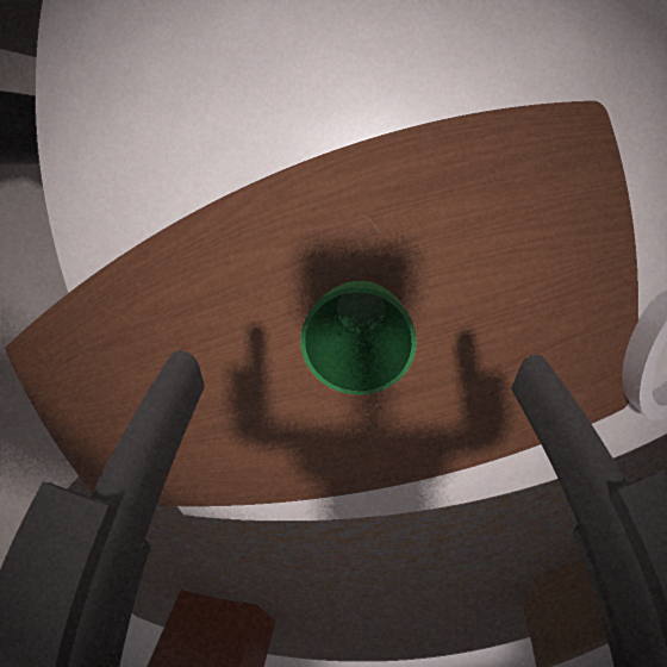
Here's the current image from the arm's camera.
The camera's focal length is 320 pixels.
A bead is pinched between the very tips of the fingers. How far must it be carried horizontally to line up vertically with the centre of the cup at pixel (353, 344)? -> roughly 8 millimeters
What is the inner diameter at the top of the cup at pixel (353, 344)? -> roughly 45 millimeters
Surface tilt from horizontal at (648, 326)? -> roughly 90°
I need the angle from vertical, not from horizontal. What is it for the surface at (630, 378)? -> roughly 0°
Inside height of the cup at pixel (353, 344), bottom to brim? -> roughly 51 millimeters
